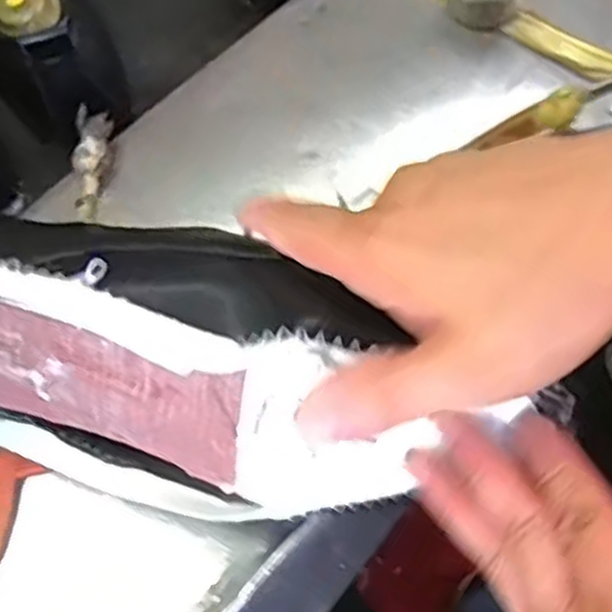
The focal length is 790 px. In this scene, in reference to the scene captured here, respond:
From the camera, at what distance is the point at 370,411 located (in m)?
0.237

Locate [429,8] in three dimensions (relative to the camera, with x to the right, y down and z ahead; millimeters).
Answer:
(75, -168, 482)

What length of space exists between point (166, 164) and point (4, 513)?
0.196 m

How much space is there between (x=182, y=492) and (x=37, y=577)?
0.069 metres

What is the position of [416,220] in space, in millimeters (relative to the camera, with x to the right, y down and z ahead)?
(35, -25, 250)

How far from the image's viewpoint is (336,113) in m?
0.447

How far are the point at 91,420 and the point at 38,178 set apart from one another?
0.750 ft

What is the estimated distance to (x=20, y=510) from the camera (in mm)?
351

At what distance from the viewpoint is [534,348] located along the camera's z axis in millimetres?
232

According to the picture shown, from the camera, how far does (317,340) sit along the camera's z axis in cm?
27.5

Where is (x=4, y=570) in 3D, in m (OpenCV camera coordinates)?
(-0.123, 0.111, 0.339)

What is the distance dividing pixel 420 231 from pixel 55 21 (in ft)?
0.971

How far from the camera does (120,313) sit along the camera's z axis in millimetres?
285

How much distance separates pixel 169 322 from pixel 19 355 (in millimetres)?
73

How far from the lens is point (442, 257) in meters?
0.241

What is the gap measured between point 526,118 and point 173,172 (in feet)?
0.605

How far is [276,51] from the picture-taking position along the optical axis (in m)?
0.472

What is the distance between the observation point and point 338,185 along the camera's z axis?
424mm
